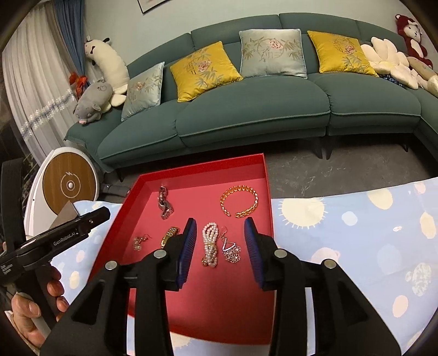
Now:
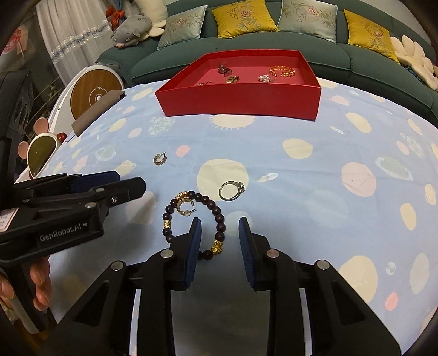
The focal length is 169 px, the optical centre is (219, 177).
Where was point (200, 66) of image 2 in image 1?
[134, 202]
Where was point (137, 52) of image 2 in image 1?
[101, 127]
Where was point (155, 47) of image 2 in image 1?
[119, 118]
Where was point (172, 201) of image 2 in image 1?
out of view
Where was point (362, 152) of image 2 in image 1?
out of view
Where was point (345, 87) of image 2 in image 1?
[338, 208]
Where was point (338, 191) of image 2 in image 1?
out of view
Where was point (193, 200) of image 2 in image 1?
out of view
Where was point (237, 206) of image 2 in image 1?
out of view
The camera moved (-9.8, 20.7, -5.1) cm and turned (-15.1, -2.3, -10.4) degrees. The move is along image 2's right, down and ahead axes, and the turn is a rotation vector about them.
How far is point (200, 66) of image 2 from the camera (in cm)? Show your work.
Match in image 1: (134, 202)
Lens distortion: too large to triangulate
Depth by eye ≈ 33.5 cm
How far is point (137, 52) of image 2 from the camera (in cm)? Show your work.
Match in image 1: (101, 127)
Lens distortion: too large to triangulate
Depth by eye ≈ 93.4 cm
